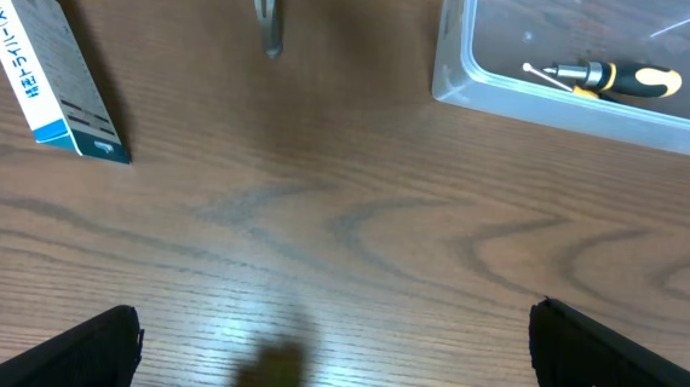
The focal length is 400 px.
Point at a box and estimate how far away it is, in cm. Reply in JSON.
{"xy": [23, 17], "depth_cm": 25.5}
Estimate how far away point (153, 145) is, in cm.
31.9
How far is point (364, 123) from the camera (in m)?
0.342
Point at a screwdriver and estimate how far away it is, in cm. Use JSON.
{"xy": [637, 79], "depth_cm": 35.1}
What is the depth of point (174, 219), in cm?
31.7
